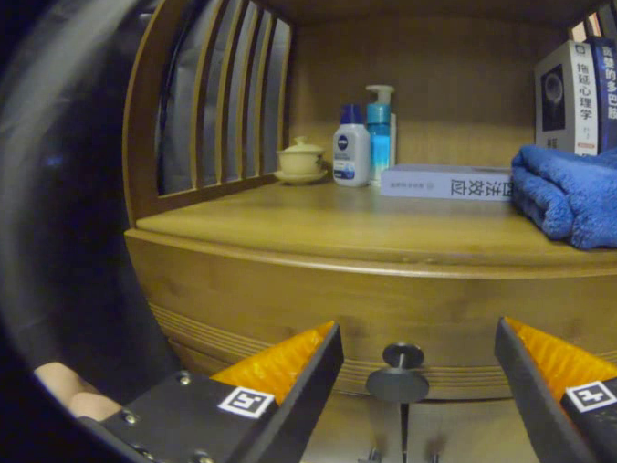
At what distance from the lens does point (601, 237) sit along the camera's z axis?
113 mm

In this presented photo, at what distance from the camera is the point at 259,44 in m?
0.414

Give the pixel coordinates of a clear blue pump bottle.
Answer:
[379,130]

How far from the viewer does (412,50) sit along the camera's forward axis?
1.386 feet

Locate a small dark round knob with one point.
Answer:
(398, 372)

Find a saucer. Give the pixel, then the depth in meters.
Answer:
(302, 179), 0.470 meters

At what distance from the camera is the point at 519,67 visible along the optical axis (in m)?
0.348

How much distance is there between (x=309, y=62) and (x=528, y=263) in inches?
22.01

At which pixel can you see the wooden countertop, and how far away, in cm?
(340, 226), 23.5 cm

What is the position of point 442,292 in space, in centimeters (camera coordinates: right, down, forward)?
(7.3, 4.1, 15.4)

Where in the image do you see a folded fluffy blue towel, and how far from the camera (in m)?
(614, 198), 0.105 m

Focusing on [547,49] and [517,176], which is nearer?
[517,176]

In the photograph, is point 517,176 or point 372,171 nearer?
point 517,176

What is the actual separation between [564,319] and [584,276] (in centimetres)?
3.6

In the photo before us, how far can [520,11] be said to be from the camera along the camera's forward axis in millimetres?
273

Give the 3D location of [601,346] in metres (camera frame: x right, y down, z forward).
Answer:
(0.193, 0.105, 0.119)

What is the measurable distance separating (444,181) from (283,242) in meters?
0.218

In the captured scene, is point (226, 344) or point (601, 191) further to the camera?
point (226, 344)

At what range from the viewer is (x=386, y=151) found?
16.90 inches

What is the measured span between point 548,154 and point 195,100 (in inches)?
15.70

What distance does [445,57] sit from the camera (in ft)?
1.317

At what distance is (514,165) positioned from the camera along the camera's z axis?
0.840ft
